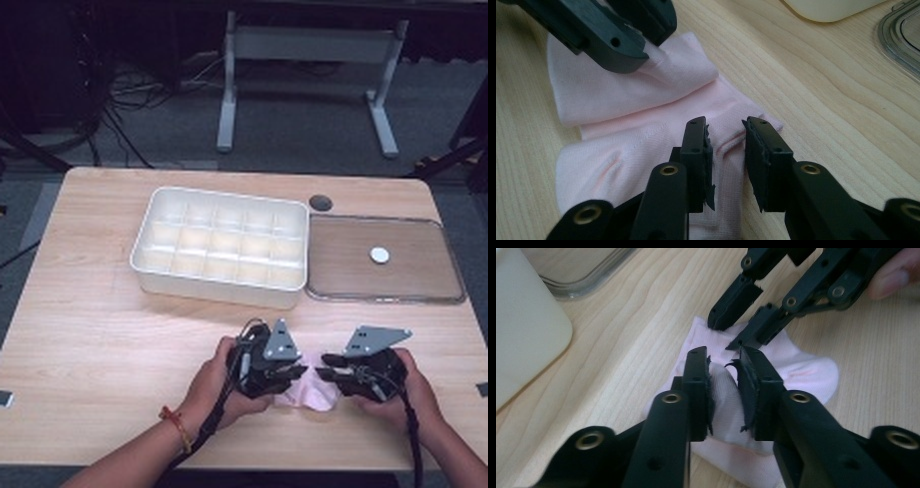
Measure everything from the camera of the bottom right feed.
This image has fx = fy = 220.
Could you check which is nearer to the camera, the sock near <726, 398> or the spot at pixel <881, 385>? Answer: The sock near <726, 398> is closer.
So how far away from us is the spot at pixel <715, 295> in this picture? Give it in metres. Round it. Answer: The camera is 0.19 metres from the spot at pixel <715, 295>.
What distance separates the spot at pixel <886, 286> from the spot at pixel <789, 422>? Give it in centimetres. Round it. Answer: The distance is about 11 centimetres.
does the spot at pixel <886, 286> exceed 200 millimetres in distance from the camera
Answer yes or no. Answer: no
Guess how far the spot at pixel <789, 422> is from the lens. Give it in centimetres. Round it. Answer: The spot at pixel <789, 422> sits about 6 centimetres away.
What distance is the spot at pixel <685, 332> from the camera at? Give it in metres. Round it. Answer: It's roughly 0.17 metres from the lens.
